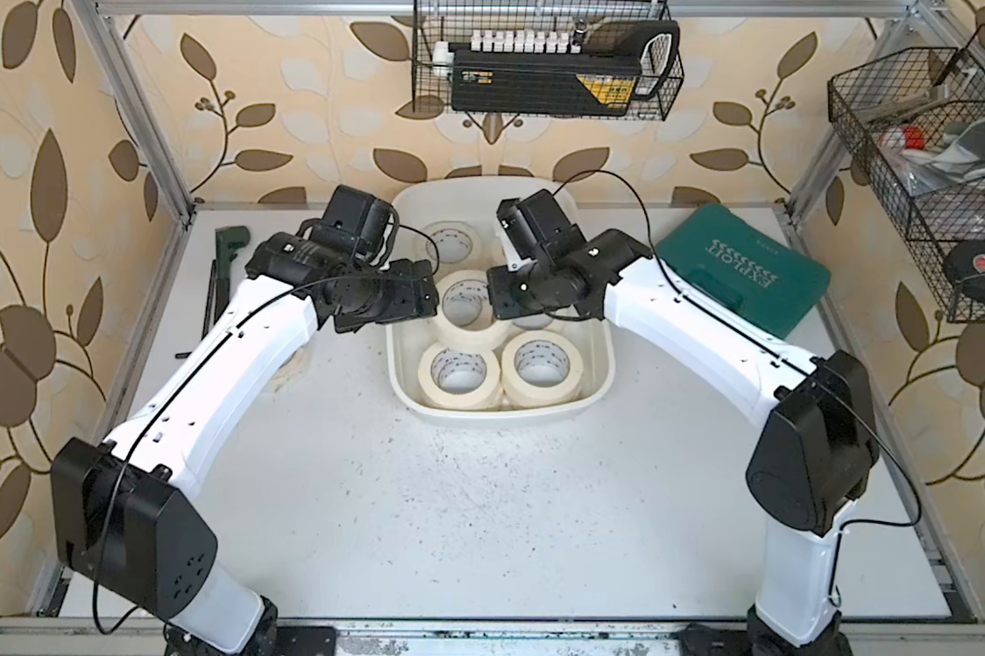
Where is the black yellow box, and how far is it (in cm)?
(608, 72), 84.7 cm
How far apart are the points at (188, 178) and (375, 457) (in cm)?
66.9
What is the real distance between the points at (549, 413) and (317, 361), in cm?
38.0
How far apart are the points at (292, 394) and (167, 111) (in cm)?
53.9
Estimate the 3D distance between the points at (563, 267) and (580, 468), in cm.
39.5
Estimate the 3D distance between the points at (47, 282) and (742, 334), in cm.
85.6
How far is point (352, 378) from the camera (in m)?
0.998
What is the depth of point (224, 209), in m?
1.260
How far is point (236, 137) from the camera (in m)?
1.144
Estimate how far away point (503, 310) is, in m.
0.784
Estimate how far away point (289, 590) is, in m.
0.851
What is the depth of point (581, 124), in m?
1.133
